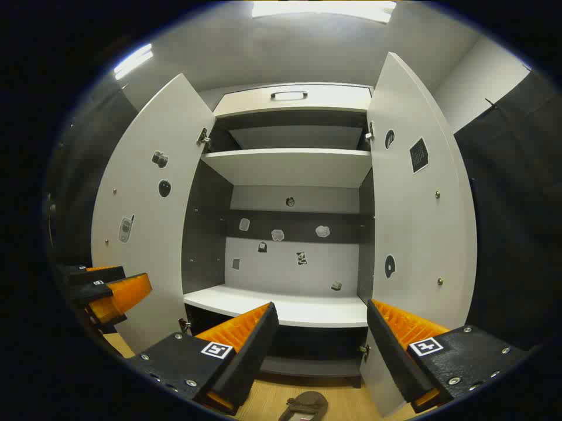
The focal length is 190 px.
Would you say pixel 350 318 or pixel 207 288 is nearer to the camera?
pixel 350 318

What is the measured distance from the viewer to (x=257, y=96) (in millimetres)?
559

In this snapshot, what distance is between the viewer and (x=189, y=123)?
43.9 centimetres

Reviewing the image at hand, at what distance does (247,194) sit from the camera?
760 millimetres

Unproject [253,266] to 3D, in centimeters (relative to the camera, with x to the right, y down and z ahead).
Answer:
(-11.2, 23.7, 67.9)

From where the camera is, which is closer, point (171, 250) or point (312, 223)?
point (171, 250)

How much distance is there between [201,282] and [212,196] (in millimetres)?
328

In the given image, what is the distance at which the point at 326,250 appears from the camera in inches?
25.34

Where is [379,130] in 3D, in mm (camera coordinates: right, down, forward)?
(217, -217, 355)

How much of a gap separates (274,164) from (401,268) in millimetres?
474

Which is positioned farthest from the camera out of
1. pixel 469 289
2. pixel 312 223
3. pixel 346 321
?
pixel 312 223

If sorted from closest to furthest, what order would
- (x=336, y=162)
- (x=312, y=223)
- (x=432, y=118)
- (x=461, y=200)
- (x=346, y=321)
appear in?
(x=461, y=200) → (x=432, y=118) → (x=346, y=321) → (x=336, y=162) → (x=312, y=223)

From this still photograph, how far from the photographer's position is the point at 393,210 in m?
0.28

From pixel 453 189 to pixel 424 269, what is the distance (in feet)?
0.38

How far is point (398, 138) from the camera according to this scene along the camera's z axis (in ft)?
0.83

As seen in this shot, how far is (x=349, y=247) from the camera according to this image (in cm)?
63.0

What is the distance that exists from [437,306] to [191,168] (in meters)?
0.62

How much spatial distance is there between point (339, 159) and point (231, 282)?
2.082 ft

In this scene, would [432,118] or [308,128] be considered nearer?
[432,118]

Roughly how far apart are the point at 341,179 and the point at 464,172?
1.697ft

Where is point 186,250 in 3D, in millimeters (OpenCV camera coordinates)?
(-282, 126, 485)

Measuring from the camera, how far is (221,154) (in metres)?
0.54

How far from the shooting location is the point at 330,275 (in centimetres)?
61.8
